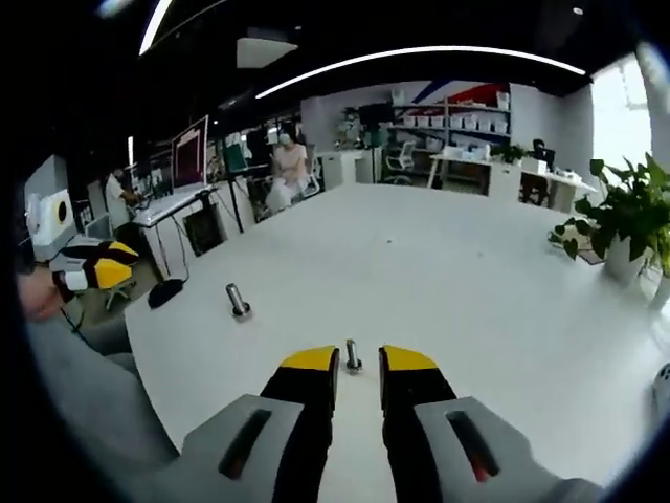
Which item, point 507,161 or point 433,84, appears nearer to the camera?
point 507,161

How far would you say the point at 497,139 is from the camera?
12.791 feet

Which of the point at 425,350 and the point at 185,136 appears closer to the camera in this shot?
the point at 425,350

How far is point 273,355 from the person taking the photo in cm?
26.8

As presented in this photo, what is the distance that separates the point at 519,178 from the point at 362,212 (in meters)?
2.615

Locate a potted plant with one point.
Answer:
(628,225)

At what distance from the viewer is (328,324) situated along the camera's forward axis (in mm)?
320

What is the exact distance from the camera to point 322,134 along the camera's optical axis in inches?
224.04

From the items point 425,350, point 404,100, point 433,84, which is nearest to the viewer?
point 425,350

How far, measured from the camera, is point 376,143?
3840 mm

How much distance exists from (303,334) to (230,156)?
1.859m

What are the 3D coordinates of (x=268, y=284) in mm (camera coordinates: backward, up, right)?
(-420, -74, -174)

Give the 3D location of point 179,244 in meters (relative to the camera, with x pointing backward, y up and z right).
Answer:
(-1.565, 0.030, -1.610)

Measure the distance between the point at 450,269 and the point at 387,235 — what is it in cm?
20.8

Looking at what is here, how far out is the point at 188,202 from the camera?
21.66 inches

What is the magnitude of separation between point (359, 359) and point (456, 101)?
5.904 metres

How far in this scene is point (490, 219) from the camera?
0.643m

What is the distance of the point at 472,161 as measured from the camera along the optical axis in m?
2.500

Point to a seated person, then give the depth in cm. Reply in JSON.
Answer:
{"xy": [283, 173], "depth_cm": 224.4}
